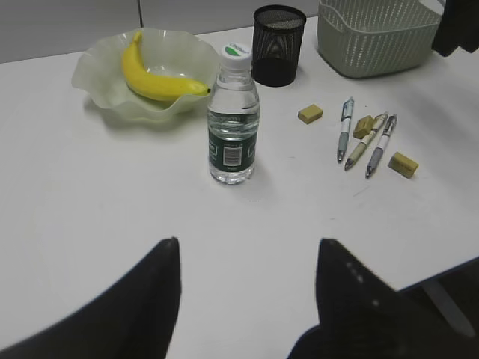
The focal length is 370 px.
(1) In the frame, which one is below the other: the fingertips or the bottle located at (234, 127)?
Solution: the fingertips
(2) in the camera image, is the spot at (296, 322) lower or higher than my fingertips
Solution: lower
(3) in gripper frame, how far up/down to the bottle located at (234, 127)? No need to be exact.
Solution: down by 1in
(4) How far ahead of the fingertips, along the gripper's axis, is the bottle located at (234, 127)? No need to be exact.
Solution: 11in
